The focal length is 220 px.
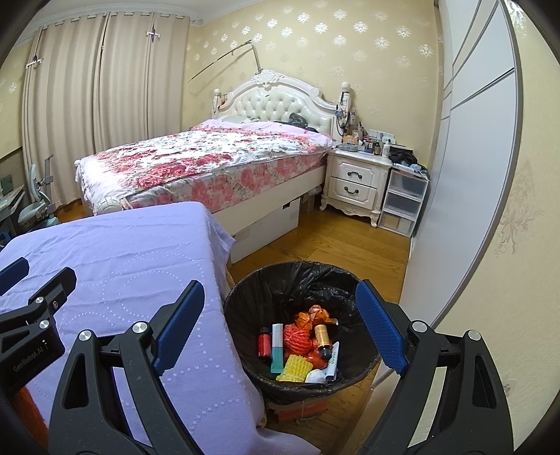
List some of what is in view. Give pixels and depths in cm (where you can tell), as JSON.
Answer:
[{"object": "floral cover", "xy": [210, 157], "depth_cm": 90.8}, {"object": "purple-covered table", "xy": [122, 252], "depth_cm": 31.0}, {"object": "orange net ball", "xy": [297, 340]}, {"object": "white nightstand", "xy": [357, 182], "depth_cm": 164.7}, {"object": "black liner", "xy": [266, 280], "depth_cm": 41.5}, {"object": "white wardrobe", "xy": [465, 175]}]

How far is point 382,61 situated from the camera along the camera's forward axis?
1423 millimetres

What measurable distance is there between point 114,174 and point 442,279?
118.5 cm

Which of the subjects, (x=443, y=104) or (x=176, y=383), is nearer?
(x=176, y=383)

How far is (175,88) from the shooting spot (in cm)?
244.4

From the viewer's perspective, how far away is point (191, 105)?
2842 mm

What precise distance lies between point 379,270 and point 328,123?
146.8 cm

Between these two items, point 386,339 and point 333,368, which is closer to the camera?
point 386,339

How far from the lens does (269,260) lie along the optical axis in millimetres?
1302

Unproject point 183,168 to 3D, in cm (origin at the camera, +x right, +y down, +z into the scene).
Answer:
(-38.6, -22.8, 77.9)

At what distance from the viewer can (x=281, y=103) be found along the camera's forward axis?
6.813 feet

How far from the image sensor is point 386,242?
153.0cm

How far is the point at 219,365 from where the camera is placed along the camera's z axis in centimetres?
17.5

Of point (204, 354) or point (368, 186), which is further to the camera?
point (368, 186)

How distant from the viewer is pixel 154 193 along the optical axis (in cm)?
64.9

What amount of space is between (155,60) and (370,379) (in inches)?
150.17

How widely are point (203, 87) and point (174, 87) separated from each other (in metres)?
0.461

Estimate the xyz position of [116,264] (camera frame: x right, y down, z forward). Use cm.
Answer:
(-27.5, 6.4, 28.1)
